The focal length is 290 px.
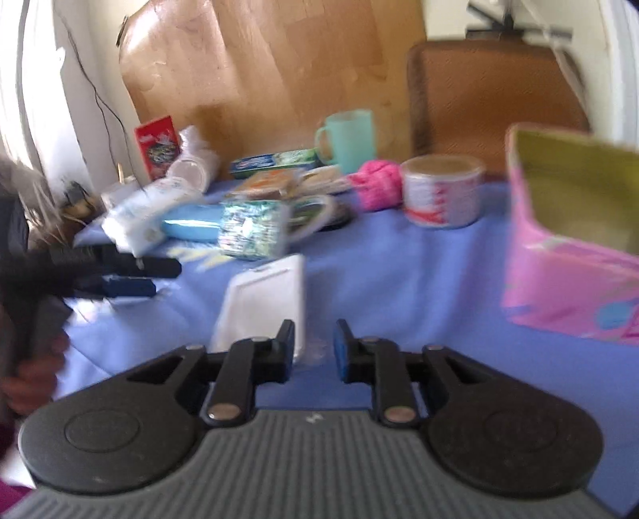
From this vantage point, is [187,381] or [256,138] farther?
[256,138]

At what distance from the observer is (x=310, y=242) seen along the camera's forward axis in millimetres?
307

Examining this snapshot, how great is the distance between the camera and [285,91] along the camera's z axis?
56.2cm

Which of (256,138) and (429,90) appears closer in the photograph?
(429,90)

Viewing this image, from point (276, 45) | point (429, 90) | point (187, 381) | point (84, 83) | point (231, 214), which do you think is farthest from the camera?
point (84, 83)

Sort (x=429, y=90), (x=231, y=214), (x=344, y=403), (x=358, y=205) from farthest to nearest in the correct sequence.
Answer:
1. (x=429, y=90)
2. (x=358, y=205)
3. (x=231, y=214)
4. (x=344, y=403)

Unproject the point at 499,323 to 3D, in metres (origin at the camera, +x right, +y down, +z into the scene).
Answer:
(0.127, 0.046, 0.169)

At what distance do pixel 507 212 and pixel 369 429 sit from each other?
31.1 cm

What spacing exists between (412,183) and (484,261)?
0.117 metres

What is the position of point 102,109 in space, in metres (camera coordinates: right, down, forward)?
(-0.635, -0.443, 0.653)

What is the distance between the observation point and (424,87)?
45.0 cm

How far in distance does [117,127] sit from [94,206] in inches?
10.16

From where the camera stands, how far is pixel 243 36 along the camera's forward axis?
0.504m

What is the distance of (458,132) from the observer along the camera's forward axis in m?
0.464

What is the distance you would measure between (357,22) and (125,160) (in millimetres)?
770

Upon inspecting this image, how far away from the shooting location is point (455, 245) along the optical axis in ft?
0.802

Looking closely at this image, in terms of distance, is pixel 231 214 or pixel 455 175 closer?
pixel 455 175

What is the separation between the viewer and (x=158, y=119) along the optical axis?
0.532 meters

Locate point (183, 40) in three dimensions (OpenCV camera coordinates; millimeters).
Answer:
(-310, -519, 529)

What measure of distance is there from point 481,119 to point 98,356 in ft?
2.134

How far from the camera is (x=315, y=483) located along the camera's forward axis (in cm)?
3.8

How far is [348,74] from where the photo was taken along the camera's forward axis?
504 mm

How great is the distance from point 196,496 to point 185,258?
33.3cm
